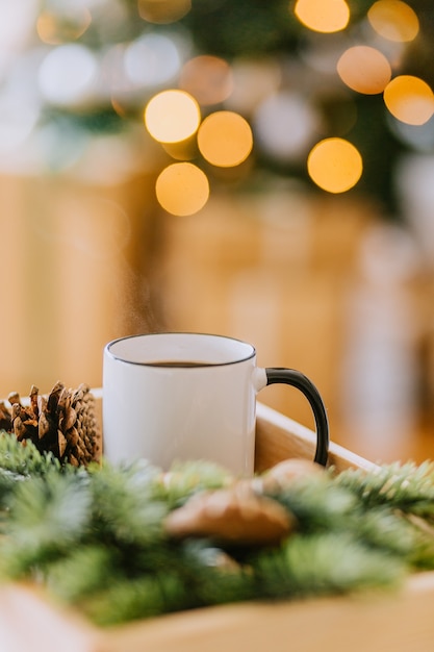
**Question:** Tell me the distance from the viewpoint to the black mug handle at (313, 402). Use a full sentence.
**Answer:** In camera coordinates, the black mug handle at (313, 402) has a depth of 71.5cm.

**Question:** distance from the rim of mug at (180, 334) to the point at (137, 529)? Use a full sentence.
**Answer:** Measured in 3D, the distance from the rim of mug at (180, 334) to the point at (137, 529) is 22.5cm.

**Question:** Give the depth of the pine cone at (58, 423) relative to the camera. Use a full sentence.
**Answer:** The pine cone at (58, 423) has a depth from the camera of 70.3cm.

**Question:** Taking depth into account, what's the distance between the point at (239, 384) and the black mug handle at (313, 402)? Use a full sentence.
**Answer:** The direct distance between the point at (239, 384) and the black mug handle at (313, 402) works out to 4.4cm.

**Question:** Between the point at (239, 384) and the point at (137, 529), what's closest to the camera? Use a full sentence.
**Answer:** Of the point at (239, 384) and the point at (137, 529), the camera is closer to the point at (137, 529).

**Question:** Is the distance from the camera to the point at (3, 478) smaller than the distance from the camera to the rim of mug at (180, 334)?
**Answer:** Yes.

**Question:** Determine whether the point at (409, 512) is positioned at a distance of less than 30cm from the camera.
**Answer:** No.

